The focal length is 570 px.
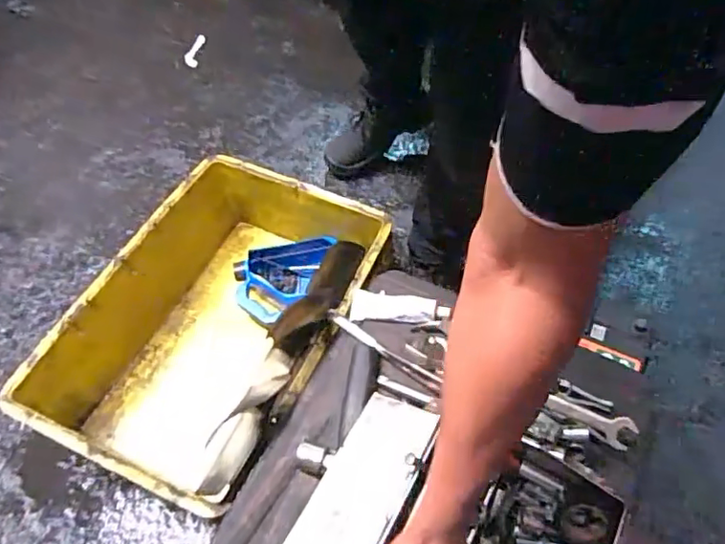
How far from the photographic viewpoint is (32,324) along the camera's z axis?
126.4 centimetres

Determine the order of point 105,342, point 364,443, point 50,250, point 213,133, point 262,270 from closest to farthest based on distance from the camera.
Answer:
point 364,443 < point 105,342 < point 262,270 < point 50,250 < point 213,133

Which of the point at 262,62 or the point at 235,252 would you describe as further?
the point at 262,62

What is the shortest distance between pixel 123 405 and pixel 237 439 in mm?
400

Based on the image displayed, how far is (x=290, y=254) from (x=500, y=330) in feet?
2.88

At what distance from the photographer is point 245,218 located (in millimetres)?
1223

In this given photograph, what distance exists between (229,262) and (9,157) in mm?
688

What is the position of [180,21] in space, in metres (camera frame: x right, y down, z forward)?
(-0.562, -0.783, 1.788)

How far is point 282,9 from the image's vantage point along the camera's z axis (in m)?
1.66

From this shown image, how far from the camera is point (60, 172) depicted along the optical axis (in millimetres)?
1466

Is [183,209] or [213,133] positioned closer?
[183,209]

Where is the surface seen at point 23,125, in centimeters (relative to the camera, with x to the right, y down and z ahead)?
(-88.1, -38.9, 157.9)

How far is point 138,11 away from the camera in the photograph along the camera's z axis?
1.84m

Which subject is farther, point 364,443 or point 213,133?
point 213,133

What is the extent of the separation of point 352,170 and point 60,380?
2.277ft

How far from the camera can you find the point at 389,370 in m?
0.75

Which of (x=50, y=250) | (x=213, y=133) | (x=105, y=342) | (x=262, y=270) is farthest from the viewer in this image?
(x=213, y=133)

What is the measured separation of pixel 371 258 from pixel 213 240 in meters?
0.39

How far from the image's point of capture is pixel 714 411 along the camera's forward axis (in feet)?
3.58

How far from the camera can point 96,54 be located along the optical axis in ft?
5.74

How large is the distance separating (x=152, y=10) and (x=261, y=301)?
1206 mm

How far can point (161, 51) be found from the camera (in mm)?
1753

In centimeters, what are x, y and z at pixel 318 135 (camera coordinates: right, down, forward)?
(-10.7, -34.7, 143.2)
